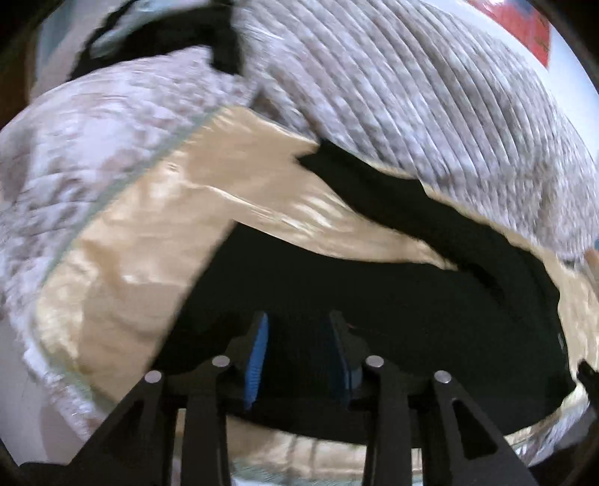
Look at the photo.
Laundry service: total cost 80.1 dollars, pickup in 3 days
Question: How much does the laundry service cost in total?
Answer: The laundry service costs 80.1 dollars in total.

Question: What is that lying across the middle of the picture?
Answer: It looks like a black garment with a long sleeve.

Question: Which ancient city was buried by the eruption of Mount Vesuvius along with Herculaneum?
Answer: Pompeii was buried by that eruption in 79 AD.

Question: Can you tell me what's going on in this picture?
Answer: A two-fingered gripper is held over a black garment spread on shiny gold fabric, with a pale quilted cover bunched up behind it.

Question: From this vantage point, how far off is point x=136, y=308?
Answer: The camera is separated from point x=136, y=308 by 13.6 cm.

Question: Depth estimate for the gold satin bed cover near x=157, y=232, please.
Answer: The gold satin bed cover near x=157, y=232 is at a depth of 18.2 cm.

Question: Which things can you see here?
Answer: Black garment, gold fabric, pale quilted cover, gripper fingers, dark and light-blue cloth, something red

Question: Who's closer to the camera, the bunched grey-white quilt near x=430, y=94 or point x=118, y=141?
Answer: In this photo, of the bunched grey-white quilt near x=430, y=94 and point x=118, y=141, the one closer to the camera is point x=118, y=141.

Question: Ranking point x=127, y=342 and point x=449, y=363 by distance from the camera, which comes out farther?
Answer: Between point x=127, y=342 and point x=449, y=363, the object deeper in the scene is point x=449, y=363.

